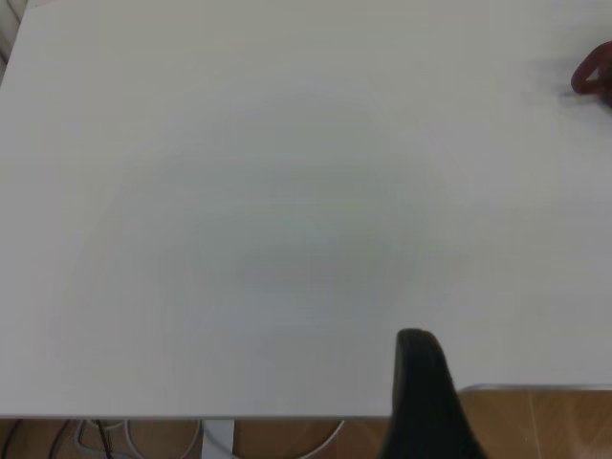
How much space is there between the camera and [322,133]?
0.567m

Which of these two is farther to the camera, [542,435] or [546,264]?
[542,435]

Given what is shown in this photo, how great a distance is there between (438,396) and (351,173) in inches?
18.05

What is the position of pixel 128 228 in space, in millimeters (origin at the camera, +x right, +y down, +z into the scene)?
(-164, -8, 524)

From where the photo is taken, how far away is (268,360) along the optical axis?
0.470 m

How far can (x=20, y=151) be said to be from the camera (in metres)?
0.561

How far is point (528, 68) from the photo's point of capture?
59.9cm

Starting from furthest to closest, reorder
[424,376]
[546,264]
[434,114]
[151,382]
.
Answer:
[434,114] → [546,264] → [151,382] → [424,376]

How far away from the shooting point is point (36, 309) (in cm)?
49.1

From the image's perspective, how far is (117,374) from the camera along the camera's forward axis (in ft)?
1.530

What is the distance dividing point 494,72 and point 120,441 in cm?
128.2

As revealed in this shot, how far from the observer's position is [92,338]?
1.574 ft

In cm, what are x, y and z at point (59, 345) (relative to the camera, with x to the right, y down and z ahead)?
(-20.4, 8.8, 47.7)

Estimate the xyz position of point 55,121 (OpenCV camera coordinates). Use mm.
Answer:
(-250, -112, 576)

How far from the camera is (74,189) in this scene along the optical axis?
0.542 m

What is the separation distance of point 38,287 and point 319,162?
0.269 m

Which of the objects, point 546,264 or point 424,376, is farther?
point 546,264

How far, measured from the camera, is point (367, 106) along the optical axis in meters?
0.580

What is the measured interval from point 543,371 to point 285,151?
0.968ft

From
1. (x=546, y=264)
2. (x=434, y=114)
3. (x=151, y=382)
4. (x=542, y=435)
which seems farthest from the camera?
(x=542, y=435)

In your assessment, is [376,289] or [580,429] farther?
[580,429]

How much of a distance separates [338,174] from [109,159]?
0.216 meters

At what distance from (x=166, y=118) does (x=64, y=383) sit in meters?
0.264
